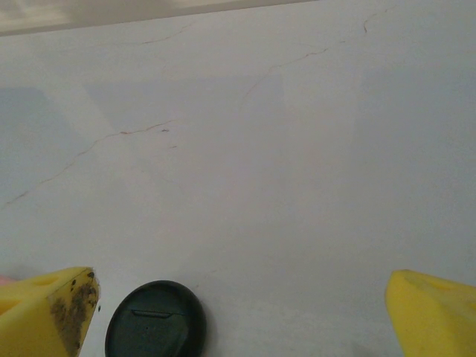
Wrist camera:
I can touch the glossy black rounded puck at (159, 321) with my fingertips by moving 4 centimetres to the left, 5 centimetres down and 2 centimetres forward.
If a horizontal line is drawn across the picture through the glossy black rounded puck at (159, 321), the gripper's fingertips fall above it.
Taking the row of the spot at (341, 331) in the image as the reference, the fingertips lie above it.
